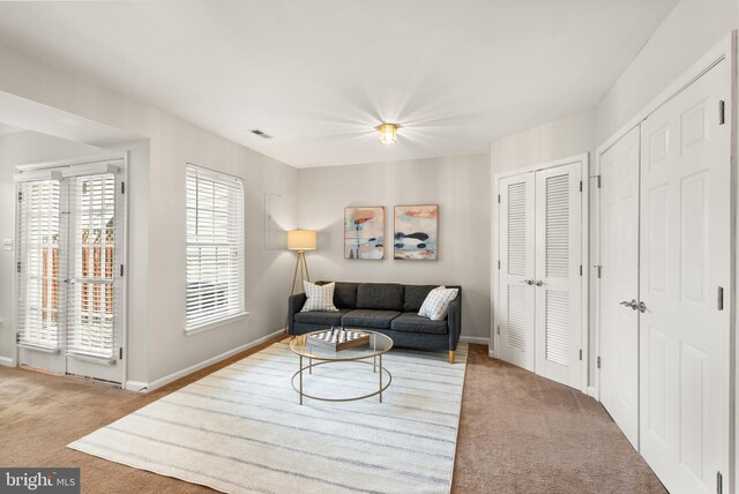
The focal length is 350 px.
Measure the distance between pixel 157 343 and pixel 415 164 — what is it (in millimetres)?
3906

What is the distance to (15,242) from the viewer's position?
12.9 ft

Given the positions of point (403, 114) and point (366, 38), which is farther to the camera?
point (403, 114)

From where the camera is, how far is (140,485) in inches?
77.4

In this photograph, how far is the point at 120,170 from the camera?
3.38 m

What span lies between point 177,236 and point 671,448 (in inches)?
163

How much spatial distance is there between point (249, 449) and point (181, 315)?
186 cm

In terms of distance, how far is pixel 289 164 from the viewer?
554cm

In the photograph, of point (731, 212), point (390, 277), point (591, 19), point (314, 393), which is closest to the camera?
point (731, 212)

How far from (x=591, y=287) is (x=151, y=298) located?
4.04 meters

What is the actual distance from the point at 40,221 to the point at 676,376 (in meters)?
5.56

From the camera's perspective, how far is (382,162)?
5359 mm

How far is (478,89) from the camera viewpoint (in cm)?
288

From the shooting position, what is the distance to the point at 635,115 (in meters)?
2.33

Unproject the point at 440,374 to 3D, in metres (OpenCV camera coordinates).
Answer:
(0.74, 1.32, 3.67)

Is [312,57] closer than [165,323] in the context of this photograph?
Yes

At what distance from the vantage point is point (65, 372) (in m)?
3.65

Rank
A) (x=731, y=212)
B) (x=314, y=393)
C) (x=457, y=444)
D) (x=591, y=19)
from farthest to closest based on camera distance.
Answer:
(x=314, y=393), (x=457, y=444), (x=591, y=19), (x=731, y=212)

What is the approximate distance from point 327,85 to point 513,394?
10.3ft

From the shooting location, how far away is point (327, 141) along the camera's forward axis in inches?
169

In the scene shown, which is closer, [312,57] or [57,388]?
[312,57]

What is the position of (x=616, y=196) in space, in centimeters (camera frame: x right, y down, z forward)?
(188, -38, 269)

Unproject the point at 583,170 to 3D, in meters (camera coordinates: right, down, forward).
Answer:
(1.97, -0.71, 3.25)
